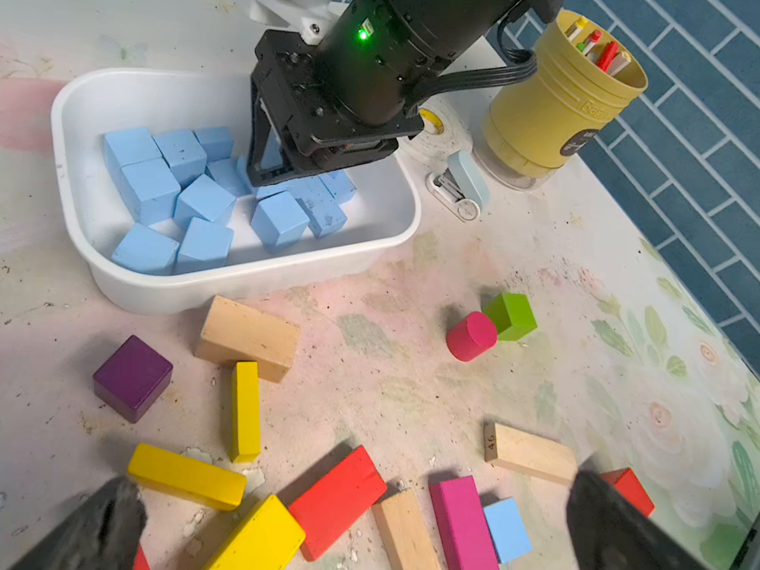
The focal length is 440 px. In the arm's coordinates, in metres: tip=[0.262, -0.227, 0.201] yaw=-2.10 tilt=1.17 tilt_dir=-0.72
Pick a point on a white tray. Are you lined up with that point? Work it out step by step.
White tray: pixel (228, 285)
Spot straight below the gripper: (211, 547)
Offset right in the image ≈ -0.019 m, after correcting for the viewing angle (in raw pixels, the point is right of the landing spot)
Offset up in the image ≈ 0.121 m
Image right, in the arm's axes = (cos(yaw), sin(yaw)) = (cos(-2.10), sin(-2.10)) = (-0.505, -0.863)
Image up, in the arm's axes = (-sin(yaw), cos(yaw)) = (0.863, -0.505)
Move = offset right · image right + offset up · image up = -0.019 · (-0.505, -0.863) + 0.121 · (0.863, -0.505) = (0.114, -0.045) m
New position = tip + move = (0.262, -0.227) + (0.114, -0.045) = (0.376, -0.272) m
Length of the move = √(0.114² + (-0.045)²) = 0.123 m
Lined up (within 0.02 m)? 0.123 ≥ 0.02, so no
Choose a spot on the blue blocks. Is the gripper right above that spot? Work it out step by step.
Blue blocks: pixel (148, 191)
Spot straight below the gripper: (211, 547)
Offset right in the image ≈ -0.080 m
Offset up in the image ≈ 0.185 m
Image right, in the arm's axes = (cos(yaw), sin(yaw)) = (cos(-2.10), sin(-2.10)) = (-0.505, -0.863)
Image up, in the arm's axes = (-sin(yaw), cos(yaw)) = (0.863, -0.505)
Move = offset right · image right + offset up · image up = -0.080 · (-0.505, -0.863) + 0.185 · (0.863, -0.505) = (0.200, -0.024) m
New position = tip + move = (0.262, -0.227) + (0.200, -0.024) = (0.462, -0.251) m
Length of the move = √(0.200² + (-0.024)²) = 0.201 m
Lined up (within 0.02 m)? 0.201 ≥ 0.02, so no
